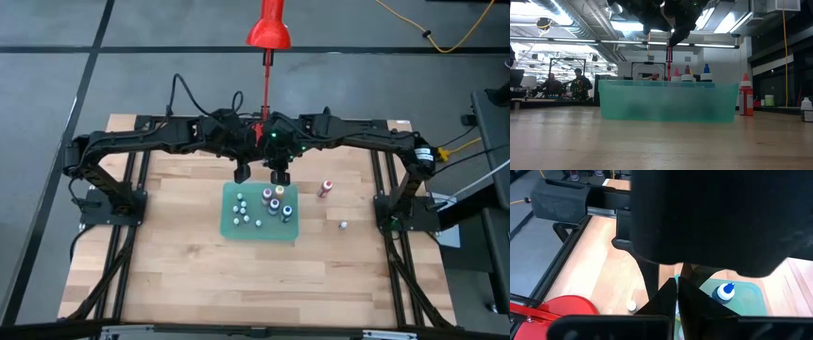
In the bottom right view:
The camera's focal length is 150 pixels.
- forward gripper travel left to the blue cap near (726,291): 13.8 cm
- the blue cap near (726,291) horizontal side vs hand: Right
